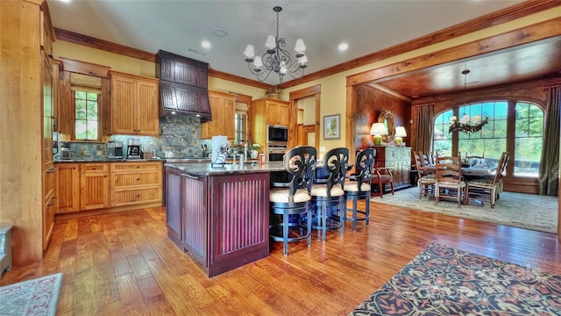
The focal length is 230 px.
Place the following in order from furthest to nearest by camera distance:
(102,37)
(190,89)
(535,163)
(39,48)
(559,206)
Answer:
(535,163) > (190,89) > (102,37) > (559,206) > (39,48)

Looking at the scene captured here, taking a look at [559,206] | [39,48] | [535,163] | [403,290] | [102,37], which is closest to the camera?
[403,290]

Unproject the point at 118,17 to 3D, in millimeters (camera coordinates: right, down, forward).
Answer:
(-2369, -2061, 3379)

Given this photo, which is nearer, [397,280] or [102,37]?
[397,280]

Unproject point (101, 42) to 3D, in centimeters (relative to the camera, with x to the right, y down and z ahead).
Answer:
(-320, -206, 412)

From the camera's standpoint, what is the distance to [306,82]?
20.3ft

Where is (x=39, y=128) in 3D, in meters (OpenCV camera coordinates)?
(-2.34, -0.29, 2.24)

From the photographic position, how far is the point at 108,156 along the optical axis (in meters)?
4.35

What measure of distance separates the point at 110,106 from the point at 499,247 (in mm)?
6038

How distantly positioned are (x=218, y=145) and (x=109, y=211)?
284cm

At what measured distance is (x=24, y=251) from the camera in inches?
85.3

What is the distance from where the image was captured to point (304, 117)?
26.5ft

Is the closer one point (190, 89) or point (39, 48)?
point (39, 48)

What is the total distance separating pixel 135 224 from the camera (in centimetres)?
338

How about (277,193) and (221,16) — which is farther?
(221,16)

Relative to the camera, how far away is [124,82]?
421 centimetres

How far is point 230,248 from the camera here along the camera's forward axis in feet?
6.86

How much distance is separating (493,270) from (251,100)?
19.3ft

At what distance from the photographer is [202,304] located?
5.29 feet

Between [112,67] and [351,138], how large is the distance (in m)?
4.99

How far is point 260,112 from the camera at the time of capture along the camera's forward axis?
6285 millimetres

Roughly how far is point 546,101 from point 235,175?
26.8ft

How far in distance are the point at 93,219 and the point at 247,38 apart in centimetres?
387
